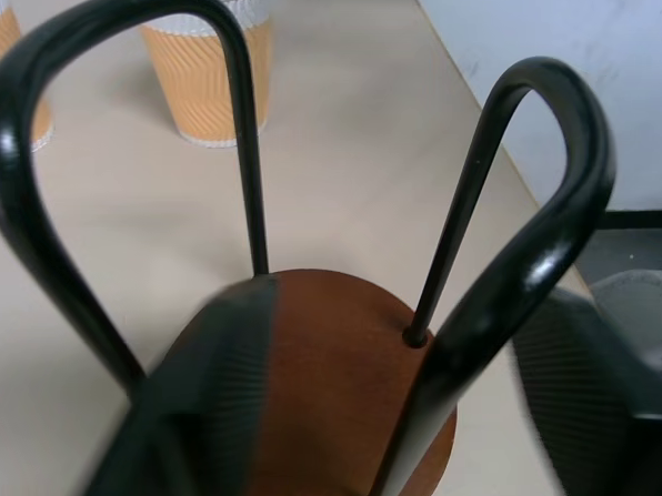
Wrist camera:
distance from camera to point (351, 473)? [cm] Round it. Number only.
14
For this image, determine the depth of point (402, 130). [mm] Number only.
275
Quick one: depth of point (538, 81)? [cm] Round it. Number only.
7
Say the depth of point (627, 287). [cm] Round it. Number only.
32
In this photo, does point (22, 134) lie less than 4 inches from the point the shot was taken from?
Yep
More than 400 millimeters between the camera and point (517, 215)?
Nope
